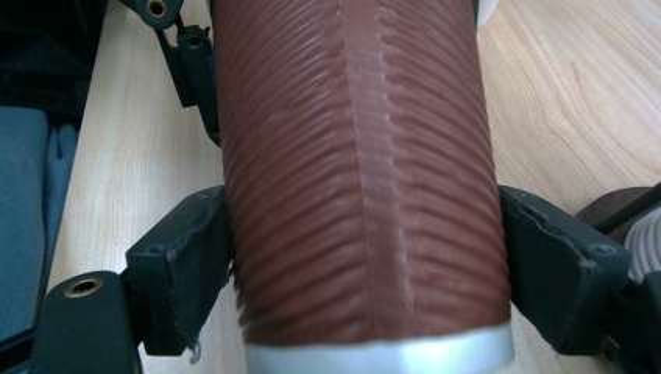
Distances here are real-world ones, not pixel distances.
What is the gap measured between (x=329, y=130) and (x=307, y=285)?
0.093 feet

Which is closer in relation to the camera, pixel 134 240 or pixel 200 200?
pixel 200 200

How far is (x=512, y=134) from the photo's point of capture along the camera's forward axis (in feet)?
0.707

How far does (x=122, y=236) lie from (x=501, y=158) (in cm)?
22.6

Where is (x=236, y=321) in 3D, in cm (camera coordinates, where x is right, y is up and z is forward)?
(-4.5, -6.6, 16.4)

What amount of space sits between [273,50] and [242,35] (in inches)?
0.43

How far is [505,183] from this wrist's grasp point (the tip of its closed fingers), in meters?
0.129

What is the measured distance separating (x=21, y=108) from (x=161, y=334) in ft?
0.936

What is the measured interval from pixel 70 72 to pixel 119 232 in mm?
187

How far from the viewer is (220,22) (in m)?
0.081

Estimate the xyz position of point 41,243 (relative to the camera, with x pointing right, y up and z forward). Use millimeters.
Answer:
(-152, -30, 178)

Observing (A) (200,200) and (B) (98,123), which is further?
(B) (98,123)

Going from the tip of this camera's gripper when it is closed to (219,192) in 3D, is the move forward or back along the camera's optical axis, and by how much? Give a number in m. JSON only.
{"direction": "back", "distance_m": 0.025}

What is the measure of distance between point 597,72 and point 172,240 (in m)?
0.299

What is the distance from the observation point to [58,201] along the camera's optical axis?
7.90 inches

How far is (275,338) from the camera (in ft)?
0.210

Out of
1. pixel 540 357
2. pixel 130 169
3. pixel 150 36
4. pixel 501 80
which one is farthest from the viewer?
pixel 150 36

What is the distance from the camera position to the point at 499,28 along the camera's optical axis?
0.269m

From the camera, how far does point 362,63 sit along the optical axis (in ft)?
0.207

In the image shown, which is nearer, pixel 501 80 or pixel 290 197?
pixel 290 197

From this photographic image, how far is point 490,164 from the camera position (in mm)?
76

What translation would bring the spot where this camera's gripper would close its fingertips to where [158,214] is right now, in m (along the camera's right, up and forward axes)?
(-0.107, -0.009, 0.082)

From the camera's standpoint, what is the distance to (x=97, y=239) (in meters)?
0.187

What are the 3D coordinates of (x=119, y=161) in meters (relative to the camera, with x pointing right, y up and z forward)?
(-0.133, 0.016, 0.213)

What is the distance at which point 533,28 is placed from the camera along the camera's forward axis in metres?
0.267

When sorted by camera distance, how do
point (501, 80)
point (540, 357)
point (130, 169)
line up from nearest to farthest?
point (540, 357), point (130, 169), point (501, 80)

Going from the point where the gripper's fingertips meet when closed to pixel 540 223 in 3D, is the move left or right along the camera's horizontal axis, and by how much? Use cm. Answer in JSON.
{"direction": "right", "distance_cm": 3.7}
